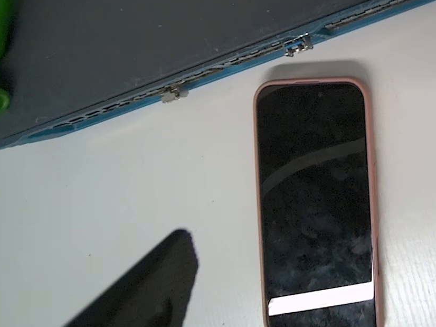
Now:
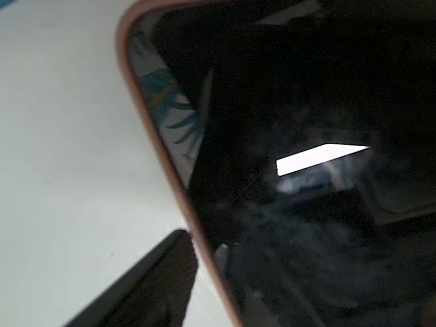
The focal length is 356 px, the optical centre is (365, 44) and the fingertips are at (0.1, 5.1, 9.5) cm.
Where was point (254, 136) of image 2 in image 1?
[291, 137]
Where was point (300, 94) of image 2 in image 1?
[310, 121]
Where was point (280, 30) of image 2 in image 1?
[307, 97]
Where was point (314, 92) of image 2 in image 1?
[316, 121]
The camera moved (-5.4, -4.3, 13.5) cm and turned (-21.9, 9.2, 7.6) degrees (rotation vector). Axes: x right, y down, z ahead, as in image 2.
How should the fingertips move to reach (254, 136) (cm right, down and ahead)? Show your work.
Same point in image 1: (291, 137)
Lens distortion: small
Without the rotation = (291, 137) rotated by (21.9, -9.2, -7.6) degrees = (236, 13)
Parallax in y = 13 - 136 = -123 px
Pixels from centre = 13 - 44 = -31 px
Depth = (focal length × move down - pixels from centre × move ahead) / parallax = (356 × (-4.3) - (-31) × 13.5) / (-123) = (-1530.8 - (-418.5)) / (-123) = -1112.3 / (-123) = 9.0 cm
Right of the camera = (x - centre x) × depth / focal length = (254 - 365) × 9.0 / 356 = -2.8 cm
Down from the camera = (y - centre y) × depth / focal length = (136 - 44) × 9.0 / 356 = 2.3 cm
From the fingertips = (right, down, depth) - fingertips = (-2.8, 2.3, 9.0) - (0.1, 5.1, 9.5) = (-2.9, -2.8, -0.5) cm
Between the fingers? no
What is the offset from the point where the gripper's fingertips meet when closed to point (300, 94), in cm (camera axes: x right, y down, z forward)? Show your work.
Same point in image 1: (310, 121)
Lens distortion: small, but non-square pixels can throw off triangulation
Estimated depth ≈ 8.1 cm
Right of the camera = (x - centre x) × depth / focal length = (300 - 365) × 8.1 / 356 = -1.5 cm
Down from the camera = (y - centre y) × depth / focal length = (94 - 44) × 8.1 / 356 = 1.1 cm
From the fingertips = (right, down, depth) - fingertips = (-1.5, 1.1, 8.1) - (0.1, 5.1, 9.5) = (-1.6, -4.0, -1.4) cm
Between the fingers? no
